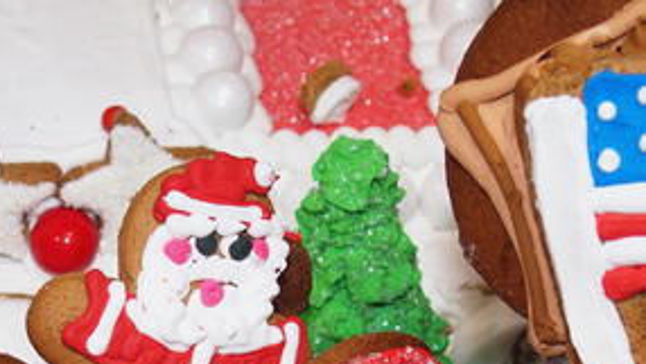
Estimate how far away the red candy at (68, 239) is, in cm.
86.8
